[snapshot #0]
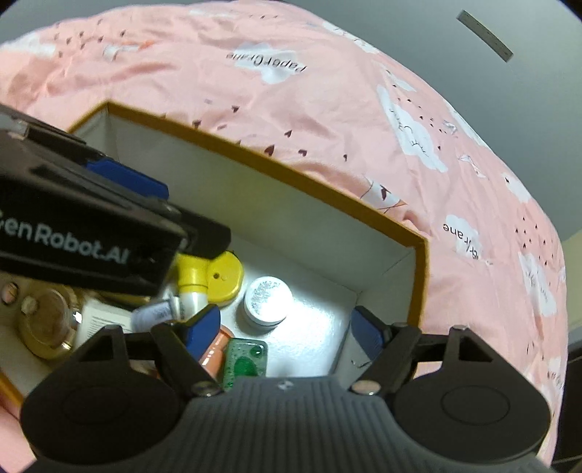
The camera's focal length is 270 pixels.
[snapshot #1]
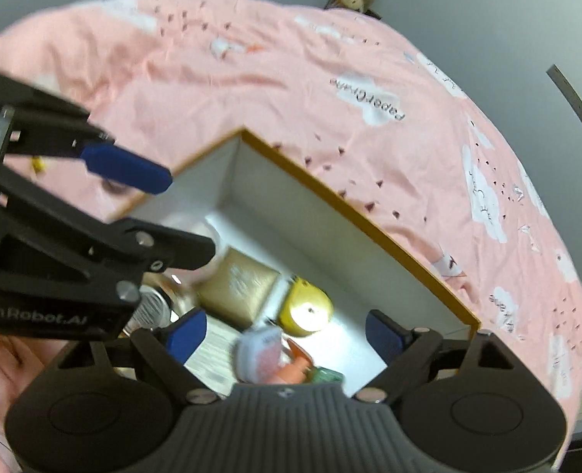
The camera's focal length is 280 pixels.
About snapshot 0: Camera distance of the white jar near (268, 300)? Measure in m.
0.216 metres from the camera.
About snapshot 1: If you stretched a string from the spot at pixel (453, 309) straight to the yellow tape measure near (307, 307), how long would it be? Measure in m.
They're about 0.137 metres apart.
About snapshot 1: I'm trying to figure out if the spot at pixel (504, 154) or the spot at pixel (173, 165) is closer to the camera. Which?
The spot at pixel (173, 165), it seems.
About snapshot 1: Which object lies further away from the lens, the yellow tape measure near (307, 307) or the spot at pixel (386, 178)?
Looks like the spot at pixel (386, 178).
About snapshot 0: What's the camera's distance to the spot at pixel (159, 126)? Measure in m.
I'd say 0.185 metres.
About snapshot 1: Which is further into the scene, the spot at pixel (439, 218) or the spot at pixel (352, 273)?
the spot at pixel (439, 218)
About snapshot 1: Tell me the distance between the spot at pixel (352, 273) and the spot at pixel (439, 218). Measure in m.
The distance is about 0.241 metres.
